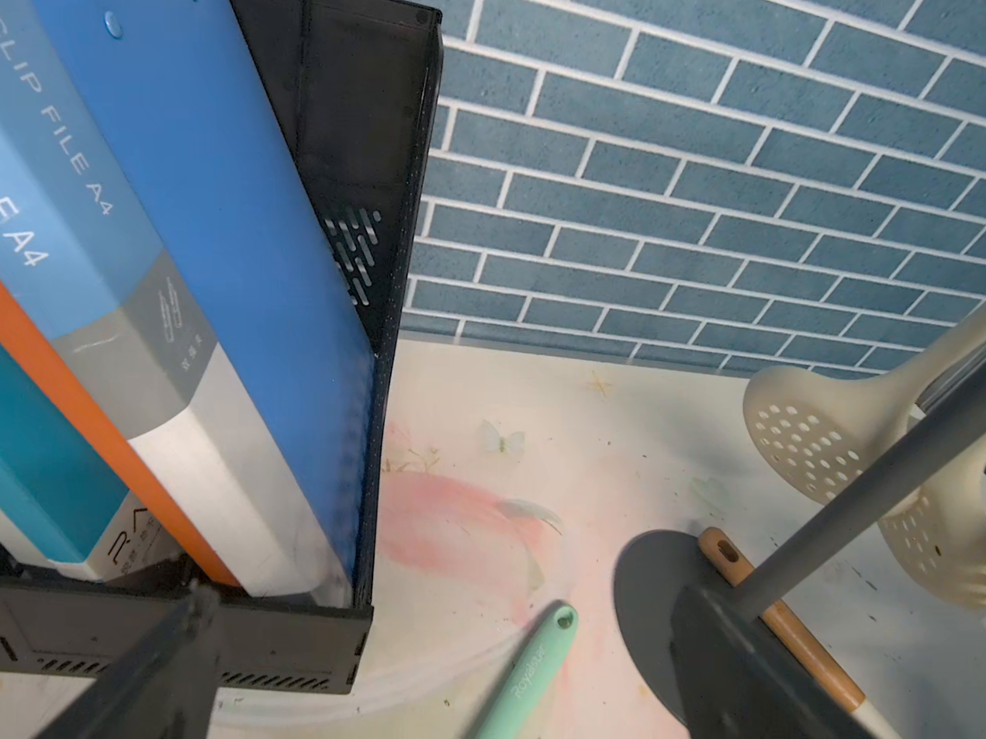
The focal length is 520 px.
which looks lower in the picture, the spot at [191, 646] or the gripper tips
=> the spot at [191, 646]
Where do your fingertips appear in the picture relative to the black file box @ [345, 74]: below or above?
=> below
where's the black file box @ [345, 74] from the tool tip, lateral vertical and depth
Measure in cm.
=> left: 7cm; up: 6cm; forward: 31cm
